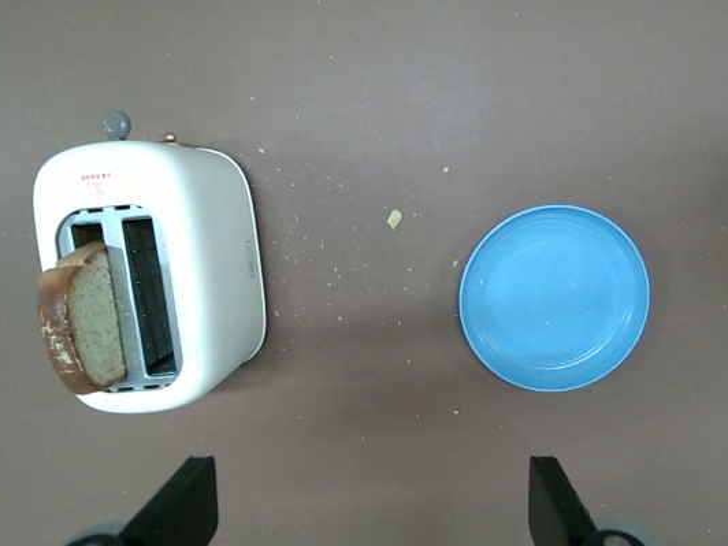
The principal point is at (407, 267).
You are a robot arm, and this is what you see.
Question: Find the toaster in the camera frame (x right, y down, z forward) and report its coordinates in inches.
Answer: (-7.2, -1.8, 16.2)

